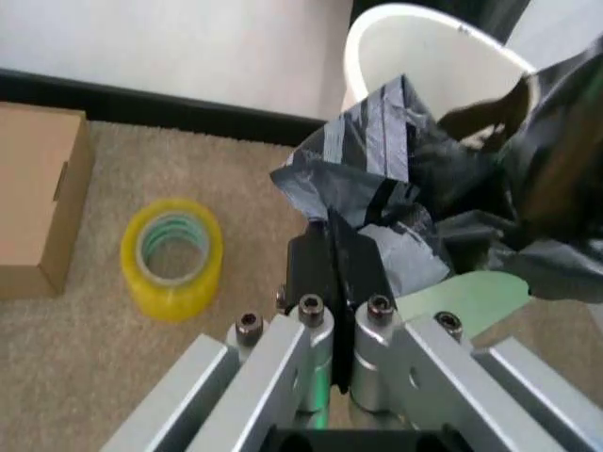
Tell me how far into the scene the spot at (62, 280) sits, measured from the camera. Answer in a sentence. The spot at (62, 280) has a depth from the camera of 36.1 cm.
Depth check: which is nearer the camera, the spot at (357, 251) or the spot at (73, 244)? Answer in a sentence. Between the spot at (357, 251) and the spot at (73, 244), the one more in the foreground is the spot at (357, 251).
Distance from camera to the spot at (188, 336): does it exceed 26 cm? Yes.
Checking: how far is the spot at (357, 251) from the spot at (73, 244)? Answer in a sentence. The direct distance between the spot at (357, 251) and the spot at (73, 244) works out to 40.2 cm.
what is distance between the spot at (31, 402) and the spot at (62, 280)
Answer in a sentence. Between the spot at (31, 402) and the spot at (62, 280), the distance is 10.2 cm.
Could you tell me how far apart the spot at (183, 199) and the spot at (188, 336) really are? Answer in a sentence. Going straight from the spot at (183, 199) to the spot at (188, 336) covers 13.3 cm.
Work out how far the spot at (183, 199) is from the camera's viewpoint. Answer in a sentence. Seen from the camera, the spot at (183, 199) lies at a depth of 40.2 cm.
